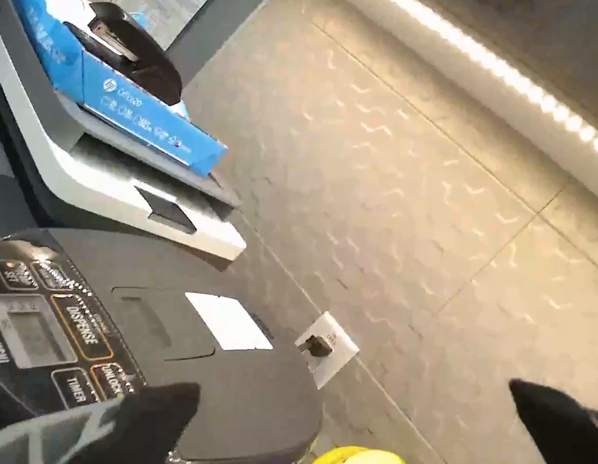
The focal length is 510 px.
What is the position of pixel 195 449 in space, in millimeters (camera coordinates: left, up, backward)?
(54, -109, -251)

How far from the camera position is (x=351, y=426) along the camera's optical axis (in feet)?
2.149

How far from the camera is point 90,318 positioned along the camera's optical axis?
0.877ft

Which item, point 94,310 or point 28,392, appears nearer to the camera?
point 28,392

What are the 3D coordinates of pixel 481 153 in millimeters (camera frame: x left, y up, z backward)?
(-242, 108, -657)

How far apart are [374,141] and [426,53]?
0.142 metres

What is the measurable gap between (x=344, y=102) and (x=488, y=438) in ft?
1.713

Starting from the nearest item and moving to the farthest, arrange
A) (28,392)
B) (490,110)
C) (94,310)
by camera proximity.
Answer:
(28,392) → (94,310) → (490,110)

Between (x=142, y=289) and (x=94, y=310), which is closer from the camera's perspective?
(x=94, y=310)

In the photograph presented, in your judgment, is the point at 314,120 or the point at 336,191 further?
the point at 314,120

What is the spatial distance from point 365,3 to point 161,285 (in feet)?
1.912

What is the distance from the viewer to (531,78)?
1.070 feet

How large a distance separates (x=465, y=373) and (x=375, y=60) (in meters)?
0.481

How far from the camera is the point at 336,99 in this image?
78.8cm

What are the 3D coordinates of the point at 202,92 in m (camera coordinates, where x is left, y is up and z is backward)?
(0.176, 0.253, -0.929)

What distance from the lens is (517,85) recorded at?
50.9 centimetres

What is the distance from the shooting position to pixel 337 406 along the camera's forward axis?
672 millimetres

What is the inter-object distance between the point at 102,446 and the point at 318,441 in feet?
2.126

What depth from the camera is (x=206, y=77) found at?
93.7 centimetres

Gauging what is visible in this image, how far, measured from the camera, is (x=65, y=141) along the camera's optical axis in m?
0.469

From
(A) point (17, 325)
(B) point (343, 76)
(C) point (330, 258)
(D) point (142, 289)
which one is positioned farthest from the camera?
(B) point (343, 76)

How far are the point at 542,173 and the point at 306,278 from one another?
357 millimetres

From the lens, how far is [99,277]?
0.301 metres
